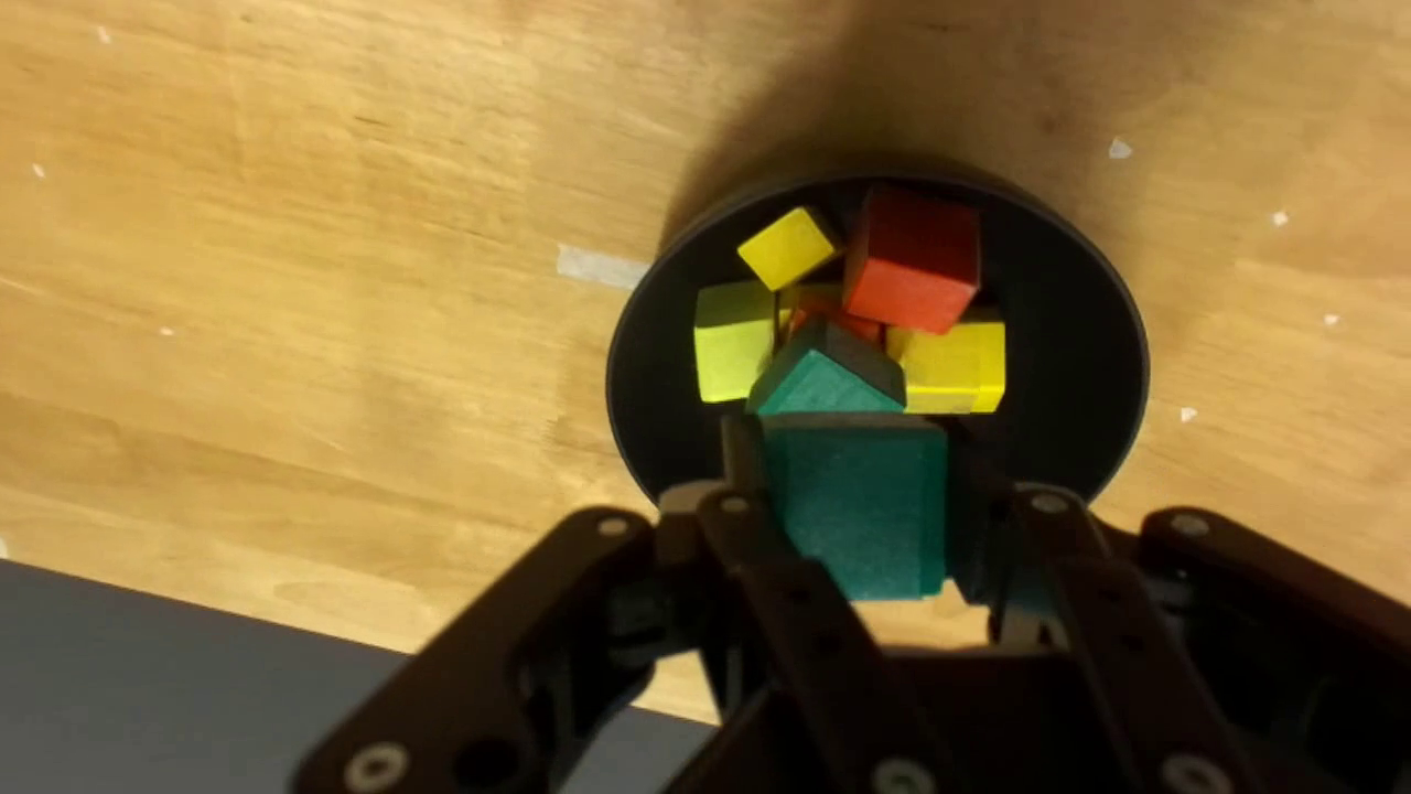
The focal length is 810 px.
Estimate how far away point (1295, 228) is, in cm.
27.5
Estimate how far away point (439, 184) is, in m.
0.30
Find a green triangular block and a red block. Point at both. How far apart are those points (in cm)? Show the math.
Green triangular block: pixel (830, 385), depth ≈ 25.4 cm
Red block: pixel (914, 266), depth ≈ 25.0 cm
Gap in the image plane ≈ 4.5 cm
Depth gap = 25.4 - 25.0 = 0.4 cm
Straight-line distance = √(gap in the image plane² + depth gap²) = √(4.5² + 0.4²) = 4.5 cm
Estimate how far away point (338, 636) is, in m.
0.49
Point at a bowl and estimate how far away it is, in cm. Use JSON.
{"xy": [1086, 374], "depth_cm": 27.3}
